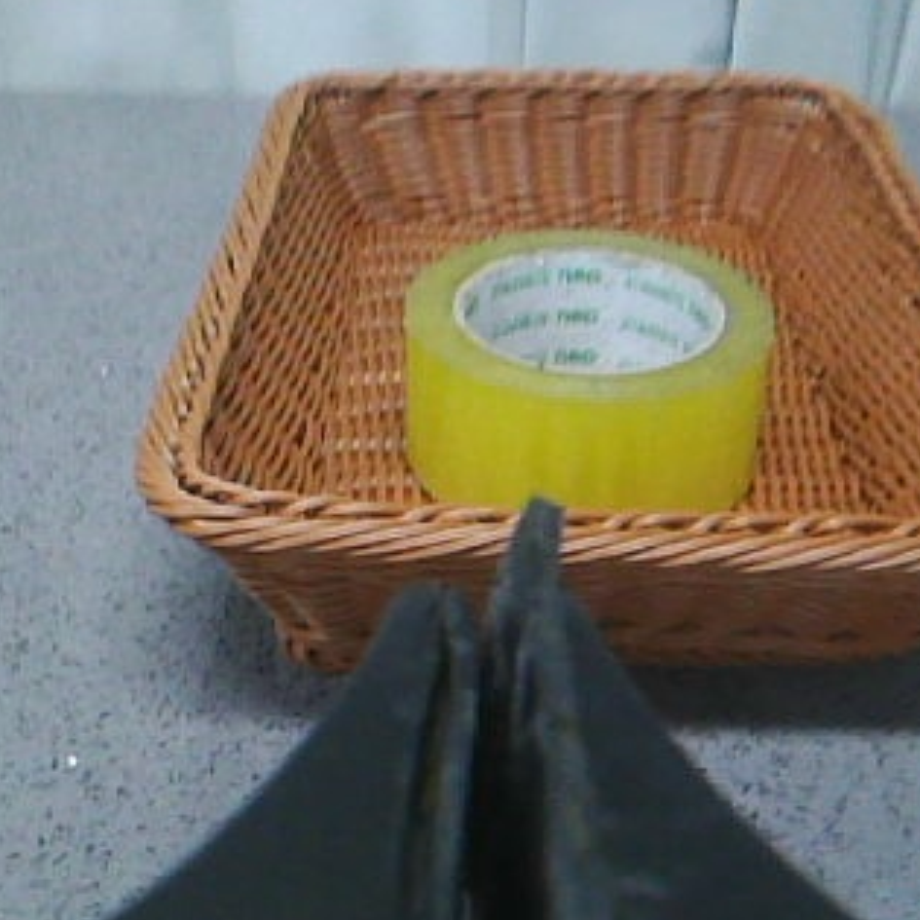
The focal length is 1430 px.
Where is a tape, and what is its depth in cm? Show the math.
Location: (559, 386)
Opposite edges: (407, 370), (766, 370)
Size in pixels = 766 - 407 = 359 px
True size ~ 10.2 cm
Depth = focal length * true size / size in pixels = 1430 * 10.2 / 359 = 40.6 cm
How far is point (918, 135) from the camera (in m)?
0.771
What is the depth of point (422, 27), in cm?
78.5
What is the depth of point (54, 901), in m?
0.311
